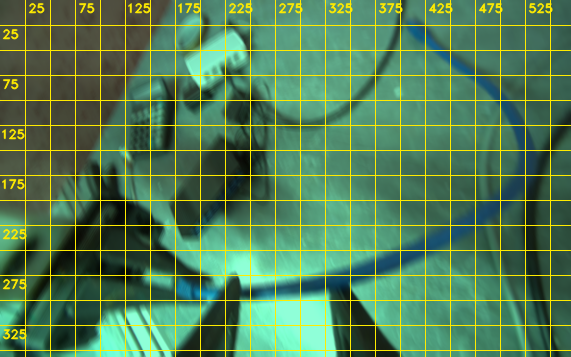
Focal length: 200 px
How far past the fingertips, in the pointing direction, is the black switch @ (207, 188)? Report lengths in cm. Approximately 19.1 cm.
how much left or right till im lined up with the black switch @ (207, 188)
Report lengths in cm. Left 10.6 cm.
